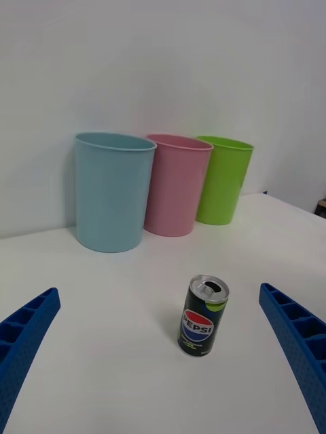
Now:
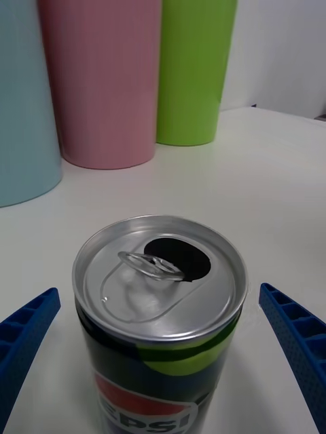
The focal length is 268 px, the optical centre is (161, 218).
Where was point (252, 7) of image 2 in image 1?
[267, 134]
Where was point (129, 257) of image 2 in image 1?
[201, 284]
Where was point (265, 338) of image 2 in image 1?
[240, 328]
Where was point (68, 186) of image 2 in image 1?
[147, 245]
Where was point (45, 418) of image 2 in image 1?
[158, 337]
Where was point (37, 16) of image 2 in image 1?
[152, 167]
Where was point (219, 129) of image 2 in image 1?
[236, 213]
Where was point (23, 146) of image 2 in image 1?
[134, 224]
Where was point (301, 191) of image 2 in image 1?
[277, 266]
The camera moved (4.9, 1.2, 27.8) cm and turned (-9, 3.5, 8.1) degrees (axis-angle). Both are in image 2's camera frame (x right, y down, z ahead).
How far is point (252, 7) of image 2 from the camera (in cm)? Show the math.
In image 1: (267, 134)
Lens distortion: too large to triangulate
Estimated depth ≈ 62.6 cm
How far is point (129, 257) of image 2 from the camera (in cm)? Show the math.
In image 1: (201, 284)
Lens distortion: small
With the camera's turn undone = (201, 284) rotated by (9, -3.5, -8.1) degrees = (189, 236)
Disparity in x = 189 - 129 = 60 px
Pixels from centre = 189 - 161 = 28 px
Depth = (focal length * move right - pixels from centre * move ahead) / disparity = (268 * 4.9 - 28 * 27.8) / 60 = (1313.2 - 778.4) / 60 = 534.8 / 60 = 8.9 cm
